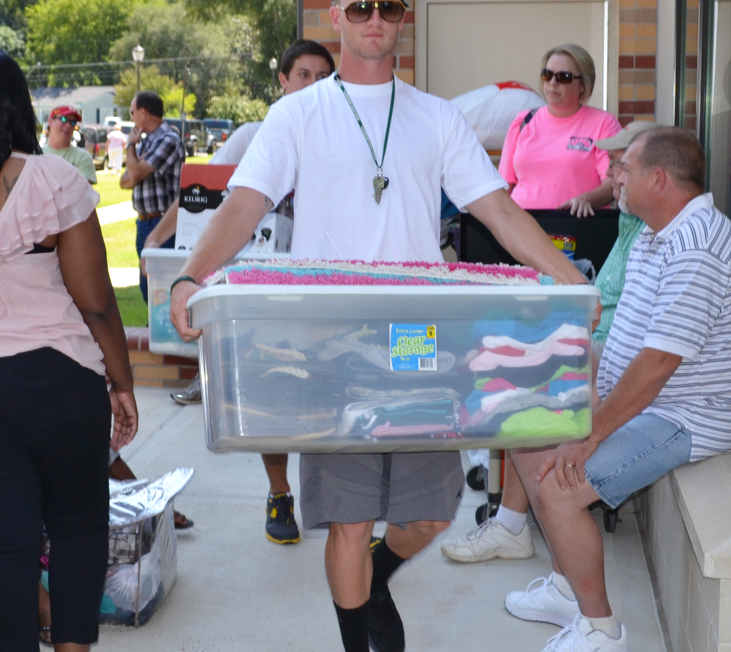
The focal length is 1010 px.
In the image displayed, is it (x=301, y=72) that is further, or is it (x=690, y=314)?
(x=301, y=72)

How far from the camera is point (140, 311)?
30.0 feet

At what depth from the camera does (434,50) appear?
20.9 feet

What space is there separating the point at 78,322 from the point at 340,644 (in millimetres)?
1393

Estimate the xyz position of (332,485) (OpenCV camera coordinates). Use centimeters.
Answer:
(-8, 40, 254)

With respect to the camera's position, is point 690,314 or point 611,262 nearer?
point 690,314

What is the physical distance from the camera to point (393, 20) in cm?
252

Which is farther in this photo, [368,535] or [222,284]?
[368,535]

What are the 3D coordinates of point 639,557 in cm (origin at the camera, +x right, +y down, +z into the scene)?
(103, 88, 385)

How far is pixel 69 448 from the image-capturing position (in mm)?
2455

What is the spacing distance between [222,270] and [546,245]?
81cm

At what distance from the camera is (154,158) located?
22.4 feet

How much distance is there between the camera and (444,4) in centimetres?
626

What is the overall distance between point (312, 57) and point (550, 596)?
2.40 meters

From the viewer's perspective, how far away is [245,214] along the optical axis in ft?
8.02

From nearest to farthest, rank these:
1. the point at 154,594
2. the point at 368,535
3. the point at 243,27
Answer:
1. the point at 368,535
2. the point at 154,594
3. the point at 243,27

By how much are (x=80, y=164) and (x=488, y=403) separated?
7.08 m

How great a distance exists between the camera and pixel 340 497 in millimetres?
2540

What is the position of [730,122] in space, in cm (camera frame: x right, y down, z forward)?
(130, -72, 366)

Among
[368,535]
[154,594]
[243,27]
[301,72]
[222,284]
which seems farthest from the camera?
[243,27]

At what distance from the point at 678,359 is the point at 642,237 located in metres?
0.62

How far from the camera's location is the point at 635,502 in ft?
13.9

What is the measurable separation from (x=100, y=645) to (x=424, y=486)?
4.10ft
